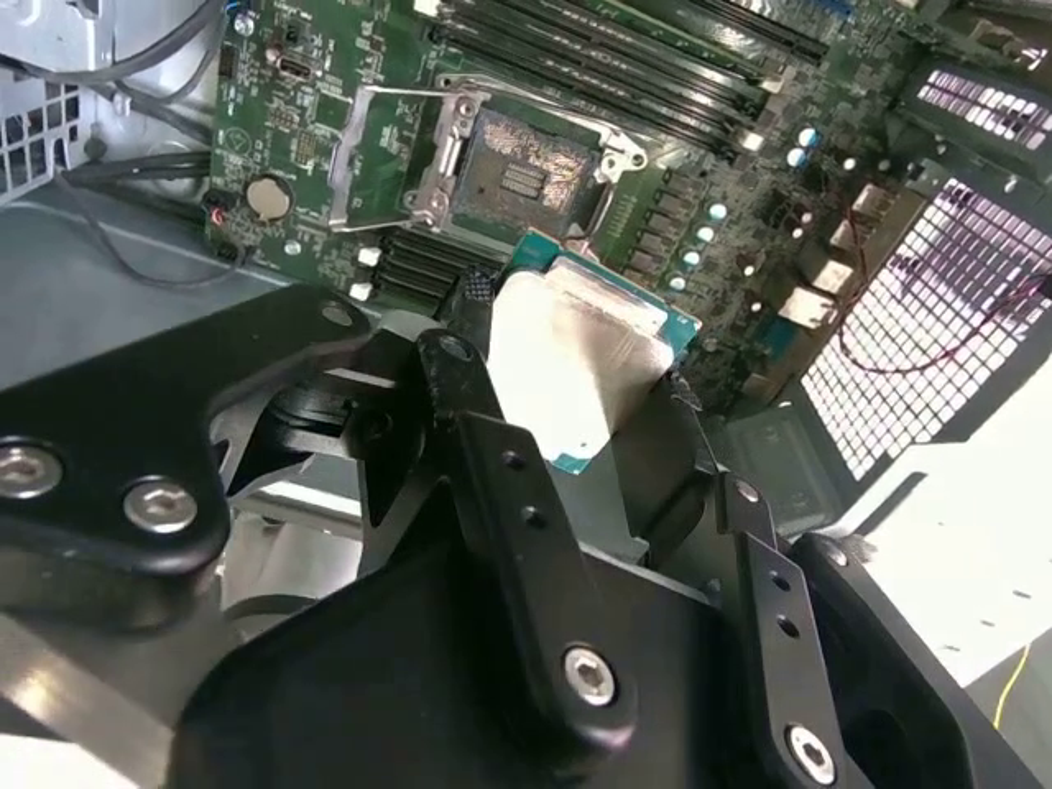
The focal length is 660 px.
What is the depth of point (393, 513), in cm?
10.0
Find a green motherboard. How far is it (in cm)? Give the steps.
Position in the image: (678, 138)
Opposite edges: (212, 204), (844, 204)
Size in the image = 844 − 212 = 632 px
Real size ≈ 30.0 cm
Depth = focal length × real size ÷ size in the image = 660 × 30.0 ÷ 632 = 31.3 cm
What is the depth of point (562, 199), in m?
0.31
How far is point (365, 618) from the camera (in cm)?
6.4
